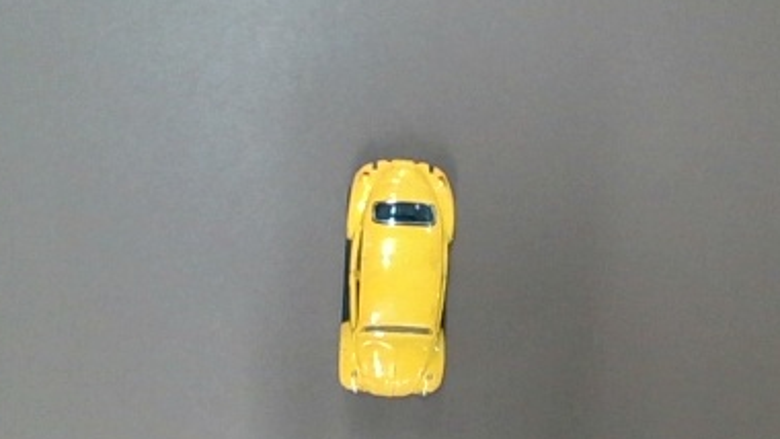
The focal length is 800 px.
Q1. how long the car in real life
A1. 106 millimeters.

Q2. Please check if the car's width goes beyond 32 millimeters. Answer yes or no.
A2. Yes.

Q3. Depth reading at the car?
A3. 340 millimeters.

